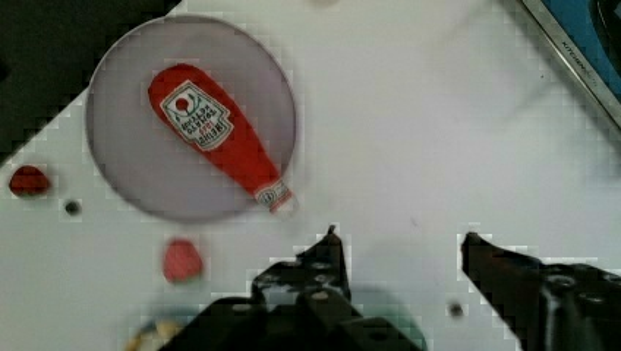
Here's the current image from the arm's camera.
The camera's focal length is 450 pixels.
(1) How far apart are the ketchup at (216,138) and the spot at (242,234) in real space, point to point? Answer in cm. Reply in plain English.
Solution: Just about 12.2 centimeters.
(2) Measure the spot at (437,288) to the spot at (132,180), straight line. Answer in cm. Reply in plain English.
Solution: approx 38.1 centimeters
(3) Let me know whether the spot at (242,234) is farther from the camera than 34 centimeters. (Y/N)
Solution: Y
